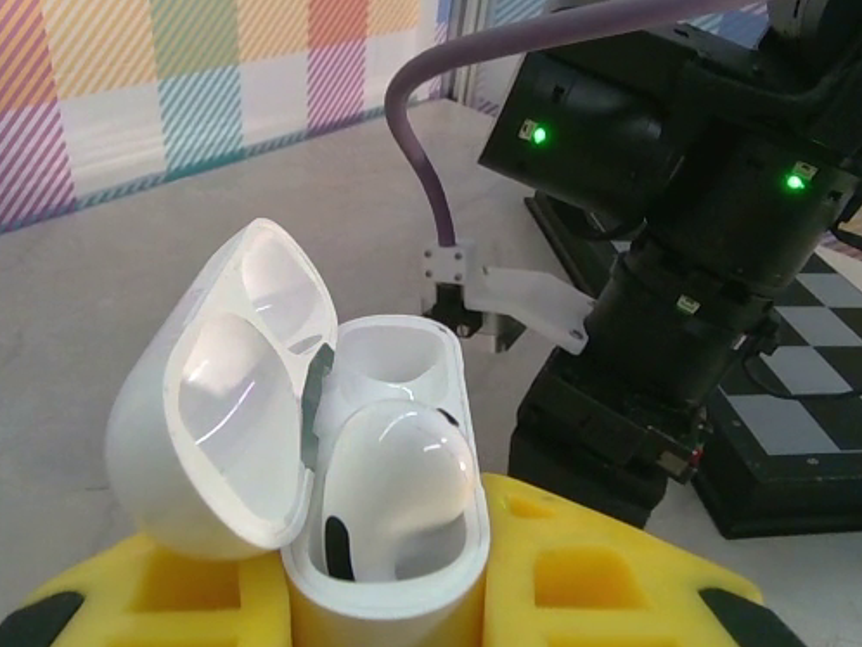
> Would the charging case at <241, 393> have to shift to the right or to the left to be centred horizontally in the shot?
right
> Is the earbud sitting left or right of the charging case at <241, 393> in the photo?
right
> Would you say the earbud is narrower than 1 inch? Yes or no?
yes
